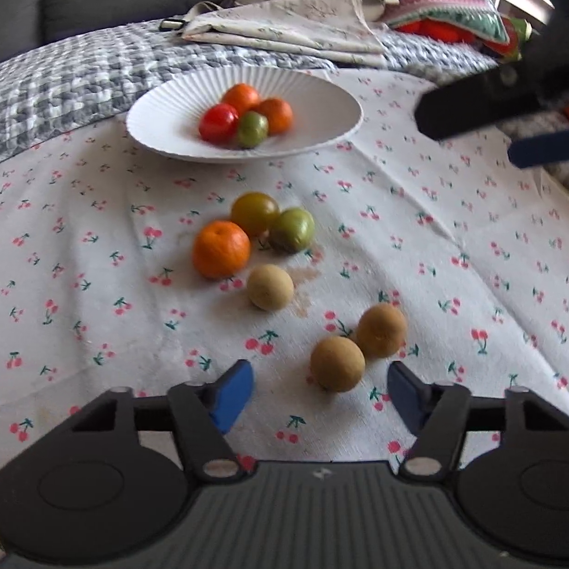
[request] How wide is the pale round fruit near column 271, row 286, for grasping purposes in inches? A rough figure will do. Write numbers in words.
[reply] One inch
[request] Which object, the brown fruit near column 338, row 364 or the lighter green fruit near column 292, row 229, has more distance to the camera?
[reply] The lighter green fruit
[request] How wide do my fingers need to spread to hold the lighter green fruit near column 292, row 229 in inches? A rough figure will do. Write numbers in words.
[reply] One inch
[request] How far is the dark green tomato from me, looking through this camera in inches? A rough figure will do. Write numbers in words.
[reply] Nine inches
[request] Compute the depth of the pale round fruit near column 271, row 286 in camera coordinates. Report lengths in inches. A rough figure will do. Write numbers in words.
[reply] Seven inches
